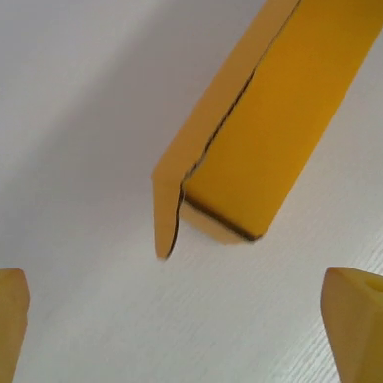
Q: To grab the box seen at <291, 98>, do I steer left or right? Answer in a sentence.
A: The answer is right.
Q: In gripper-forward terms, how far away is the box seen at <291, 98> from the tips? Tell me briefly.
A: The box seen at <291, 98>: 0.080 m.
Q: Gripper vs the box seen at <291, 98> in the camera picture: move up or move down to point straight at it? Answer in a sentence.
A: Go up.
